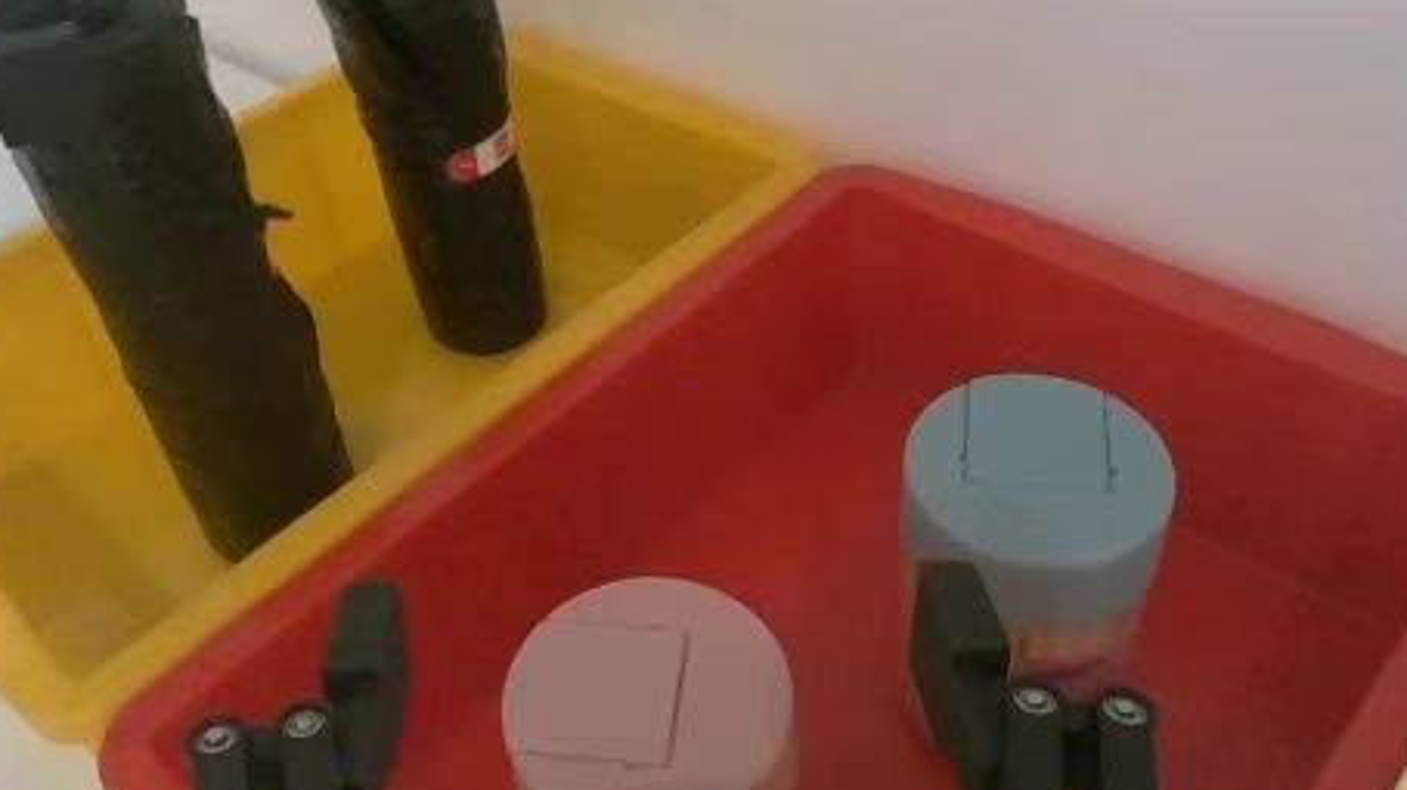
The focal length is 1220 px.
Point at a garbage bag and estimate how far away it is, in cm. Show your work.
Position in the image: (184, 261)
Endpoints: (91, 296), (261, 208)
Span in the image = sqrt((261 - 91)^2 + (296 - 208)^2) = 191 px
True span ≈ 4.3 cm
Distance from the camera = focal length * true span / span in the image = 1220 * 4.3 / 191 = 27.5 cm
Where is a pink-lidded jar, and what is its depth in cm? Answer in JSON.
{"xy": [649, 717], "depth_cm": 19.9}
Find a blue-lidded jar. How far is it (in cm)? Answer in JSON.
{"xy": [1036, 497], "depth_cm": 22.3}
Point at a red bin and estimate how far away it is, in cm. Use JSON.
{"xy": [1222, 345], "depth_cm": 27.4}
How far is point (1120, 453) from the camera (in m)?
0.227
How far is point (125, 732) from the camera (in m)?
0.226
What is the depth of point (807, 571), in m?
0.313
